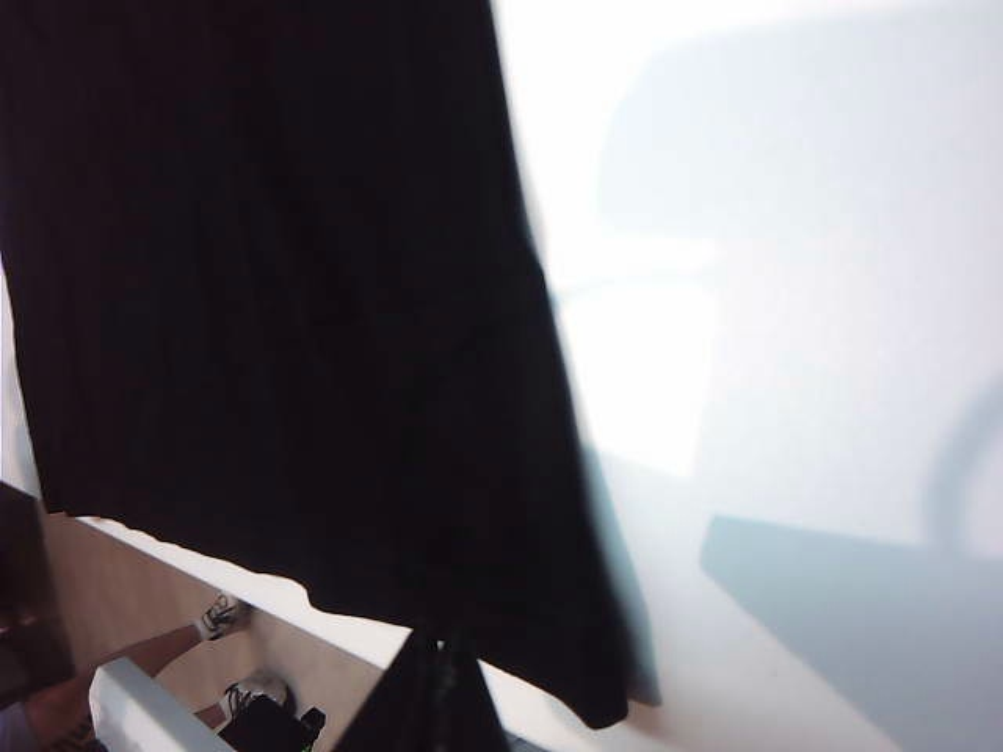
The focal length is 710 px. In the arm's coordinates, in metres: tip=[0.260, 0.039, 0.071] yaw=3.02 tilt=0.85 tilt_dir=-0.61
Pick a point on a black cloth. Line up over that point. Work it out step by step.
Black cloth: at (290, 364)
Going straight down, the gripper lands at: (655, 546)
Error right in the image: about -0.126 m
Error up in the image: about 0.017 m
Image right, in the arm's axes = (cos(yaw), sin(yaw)) = (cos(3.02), sin(3.02)) = (-0.993, 0.121)
Image up, in the arm's axes = (-sin(yaw), cos(yaw)) = (-0.121, -0.993)
Move = error right * image right + error up * image up = -0.126 * (-0.993, 0.121) + 0.017 * (-0.121, -0.993) = (0.123, -0.032) m
New position = tip + move = (0.260, 0.039) + (0.123, -0.032) = (0.383, 0.007) m
Distance to move = sqrt(0.123^2 + (-0.032)^2) = 0.127 m
Lined up before moving (within 0.02 m)? 0.127 >= 0.02, so no
